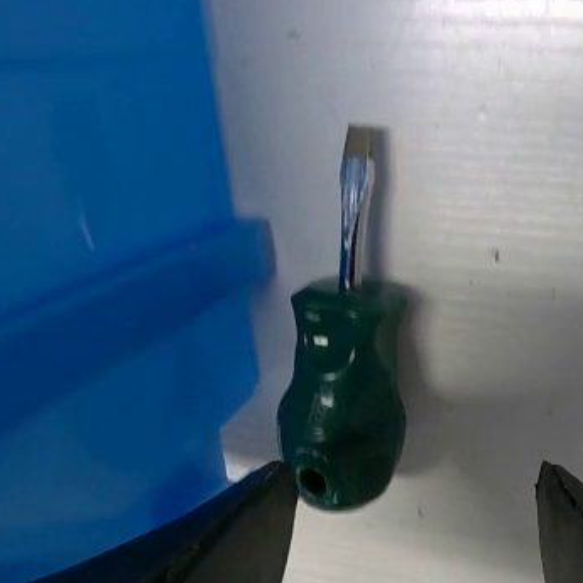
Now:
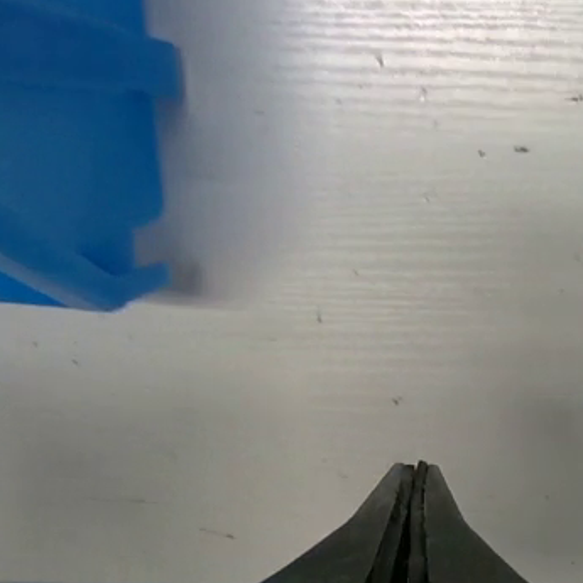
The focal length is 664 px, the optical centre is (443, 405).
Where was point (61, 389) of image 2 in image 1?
hidden
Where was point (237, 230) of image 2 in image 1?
hidden
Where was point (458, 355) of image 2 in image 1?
out of view
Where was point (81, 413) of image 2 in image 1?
hidden
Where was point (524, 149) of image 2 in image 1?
out of view
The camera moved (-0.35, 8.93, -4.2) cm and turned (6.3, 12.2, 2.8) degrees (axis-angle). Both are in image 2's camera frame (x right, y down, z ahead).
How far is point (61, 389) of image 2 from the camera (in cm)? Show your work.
Match in image 1: hidden, so can't triangulate
Depth ≈ 26.2 cm
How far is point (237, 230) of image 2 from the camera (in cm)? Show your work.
Match in image 1: hidden, so can't triangulate
Depth ≈ 23.0 cm
